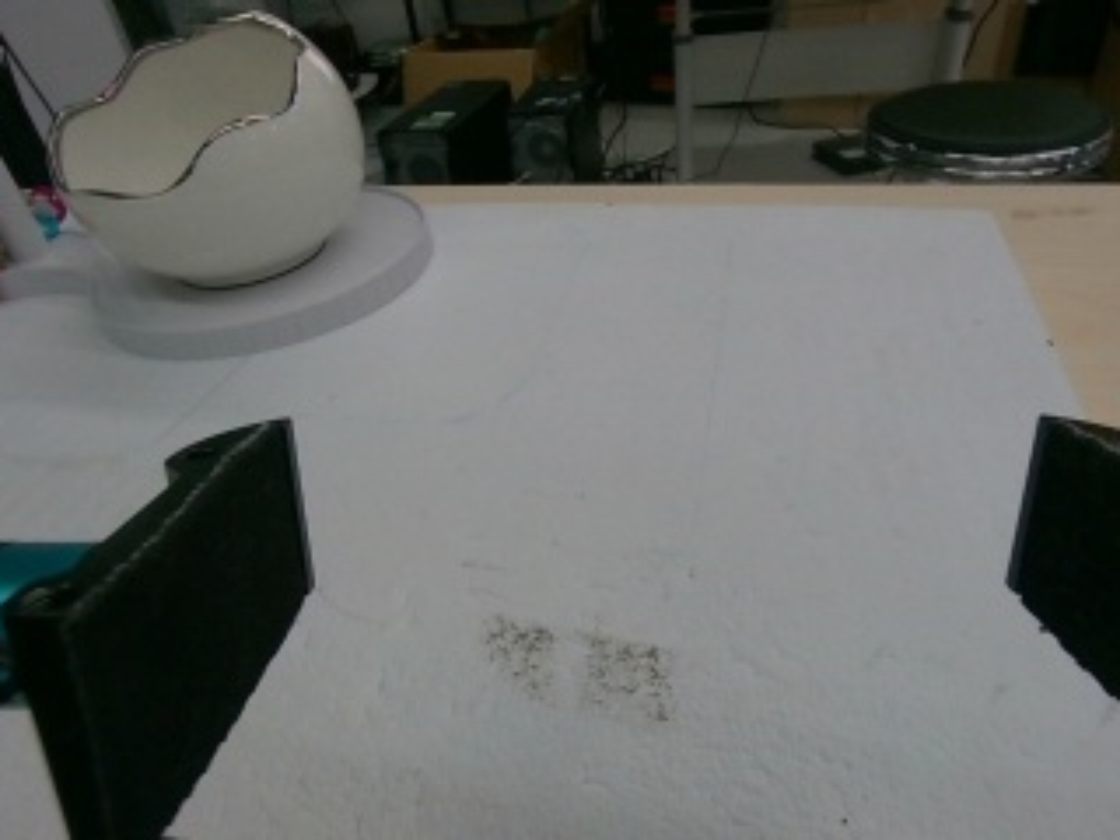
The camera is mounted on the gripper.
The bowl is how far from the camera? Roughly 0.300 m
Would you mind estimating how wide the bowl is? Roughly 0.123 m
